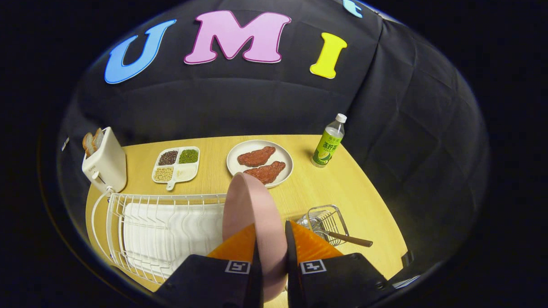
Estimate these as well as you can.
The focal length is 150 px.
**Give the depth of the spot at (342,154) relative to the camera. I need it in cm. Just the number.**
57.1

**From where this photo was taken, how far away is the spot at (210,99)? I need it in cm. Just the number.**
46.4

**Quick one: depth of the spot at (259,169)? I need it in cm. Just the number.**
41.2

**What's the length of the vector from the spot at (210,99) to the spot at (353,107)? I need it in cm. Just the number.**
78.9

**From where this photo was taken, how far away is the spot at (298,149)? I need it in cm. Just the number.**
54.7

